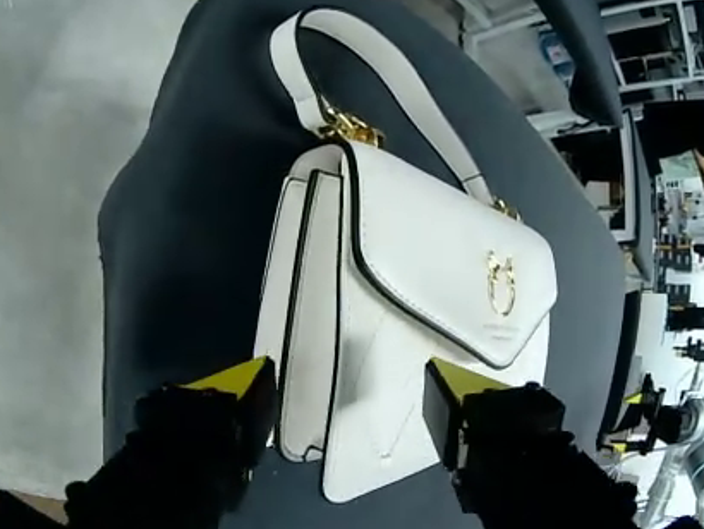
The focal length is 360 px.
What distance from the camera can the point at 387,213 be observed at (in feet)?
0.406

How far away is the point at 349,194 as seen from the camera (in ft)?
0.387

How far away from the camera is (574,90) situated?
1018 mm

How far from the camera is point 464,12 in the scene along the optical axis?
1603 mm

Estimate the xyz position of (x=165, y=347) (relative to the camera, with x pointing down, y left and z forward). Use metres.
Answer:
(0.035, 0.075, 0.132)

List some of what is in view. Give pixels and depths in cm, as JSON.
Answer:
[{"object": "bag", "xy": [400, 291], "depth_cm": 12.3}]

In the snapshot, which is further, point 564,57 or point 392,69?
point 564,57

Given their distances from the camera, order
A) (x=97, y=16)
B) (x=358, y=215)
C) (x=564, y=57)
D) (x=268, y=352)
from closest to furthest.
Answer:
(x=358, y=215), (x=268, y=352), (x=97, y=16), (x=564, y=57)

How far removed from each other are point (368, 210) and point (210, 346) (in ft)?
0.290

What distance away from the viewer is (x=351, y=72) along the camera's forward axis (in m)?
0.186

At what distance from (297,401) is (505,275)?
0.119 meters

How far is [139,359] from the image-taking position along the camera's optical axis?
0.125 m

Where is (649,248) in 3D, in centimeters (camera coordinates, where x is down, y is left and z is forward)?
(-5.7, -193.3, 177.4)

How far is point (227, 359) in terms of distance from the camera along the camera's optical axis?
0.149 m

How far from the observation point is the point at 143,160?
0.440 feet

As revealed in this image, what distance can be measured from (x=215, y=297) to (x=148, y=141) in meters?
0.076

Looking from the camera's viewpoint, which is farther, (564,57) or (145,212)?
(564,57)

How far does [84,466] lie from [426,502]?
2.966ft
